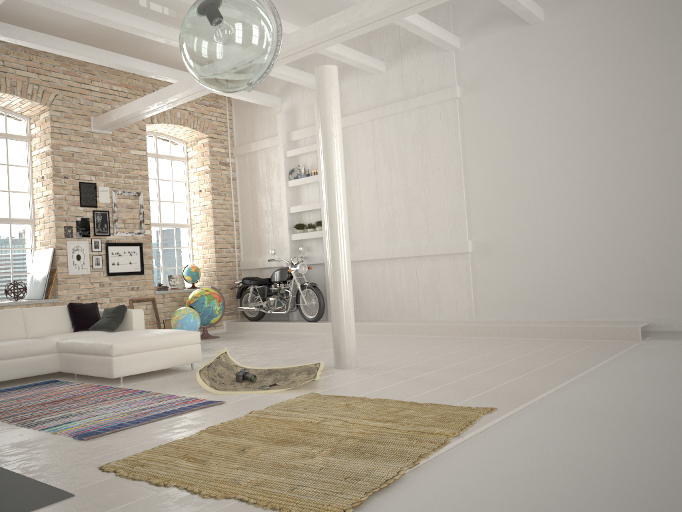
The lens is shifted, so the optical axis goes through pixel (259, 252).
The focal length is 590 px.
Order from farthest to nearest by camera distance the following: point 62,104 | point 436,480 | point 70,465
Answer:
point 62,104 → point 70,465 → point 436,480

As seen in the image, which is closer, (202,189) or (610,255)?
(610,255)

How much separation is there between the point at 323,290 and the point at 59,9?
19.7 ft

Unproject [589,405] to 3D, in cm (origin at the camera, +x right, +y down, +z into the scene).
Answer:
(222, 102, 399)

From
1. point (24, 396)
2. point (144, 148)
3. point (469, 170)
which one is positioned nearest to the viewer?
point (24, 396)

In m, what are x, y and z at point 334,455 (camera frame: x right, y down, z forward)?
(0.40, 1.07, 3.16)

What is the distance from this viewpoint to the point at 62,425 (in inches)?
167

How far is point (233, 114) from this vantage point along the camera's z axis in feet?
38.6

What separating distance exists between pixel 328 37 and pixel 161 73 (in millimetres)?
3435

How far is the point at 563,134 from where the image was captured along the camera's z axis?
25.1 feet

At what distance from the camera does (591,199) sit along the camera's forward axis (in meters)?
7.44

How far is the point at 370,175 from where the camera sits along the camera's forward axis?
963 centimetres

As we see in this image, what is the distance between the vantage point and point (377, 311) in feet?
31.4

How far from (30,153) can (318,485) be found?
8.14 m

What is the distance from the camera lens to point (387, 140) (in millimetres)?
9409

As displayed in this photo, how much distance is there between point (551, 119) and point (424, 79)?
1.99m

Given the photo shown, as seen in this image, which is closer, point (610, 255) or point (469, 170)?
point (610, 255)

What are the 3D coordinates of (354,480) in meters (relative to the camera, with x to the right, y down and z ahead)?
(0.44, 1.05, 2.75)

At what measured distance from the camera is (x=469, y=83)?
851 centimetres

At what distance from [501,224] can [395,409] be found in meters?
4.98

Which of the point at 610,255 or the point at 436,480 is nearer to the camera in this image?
the point at 436,480

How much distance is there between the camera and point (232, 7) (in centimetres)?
279

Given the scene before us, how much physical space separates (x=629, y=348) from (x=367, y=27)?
4342 mm
